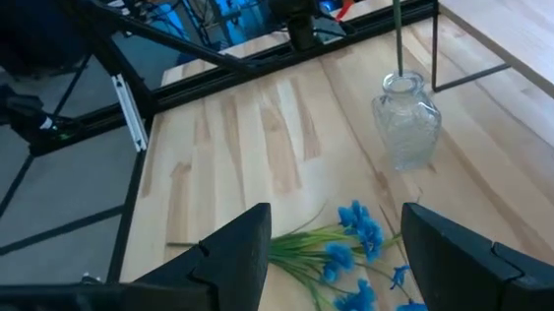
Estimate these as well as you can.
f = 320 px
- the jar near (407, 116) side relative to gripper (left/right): right
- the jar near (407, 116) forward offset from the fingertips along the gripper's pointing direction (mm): 259
